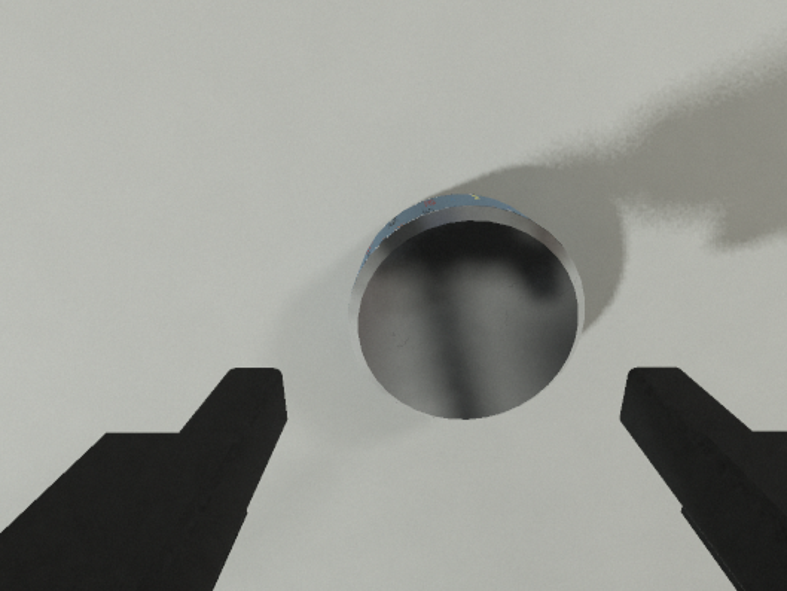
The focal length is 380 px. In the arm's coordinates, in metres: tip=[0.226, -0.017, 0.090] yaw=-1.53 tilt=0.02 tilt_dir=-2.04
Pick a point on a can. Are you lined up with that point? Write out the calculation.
Can: pixel (464, 308)
Spot straight below the gripper: (442, 325)
Error right in the image ≈ 0.008 m
Error up in the image ≈ 0.007 m
Image right, in the arm's axes = (cos(yaw), sin(yaw)) = (cos(-1.53), sin(-1.53)) = (0.041, -0.999)
Image up, in the arm's axes = (-sin(yaw), cos(yaw)) = (0.999, 0.041)
Move = error right · image right + error up · image up = 0.008 · (0.041, -0.999) + 0.007 · (0.999, 0.041) = (0.007, -0.008) m
Goal = tip + move = (0.226, -0.017) + (0.007, -0.008) = (0.233, -0.025) m
Distance to move = √(0.007² + (-0.008)²) = 0.011 m
Lined up (within 0.02 m)? 0.011 < 0.02, so yes
